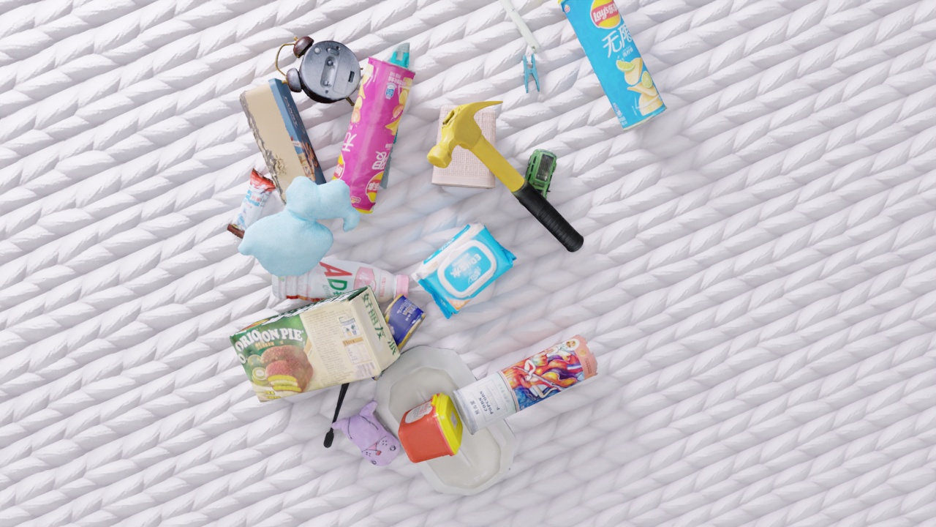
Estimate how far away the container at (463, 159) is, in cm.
96.8
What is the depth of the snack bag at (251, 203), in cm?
99.4
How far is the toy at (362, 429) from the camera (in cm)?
104.8
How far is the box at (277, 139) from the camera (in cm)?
95.1
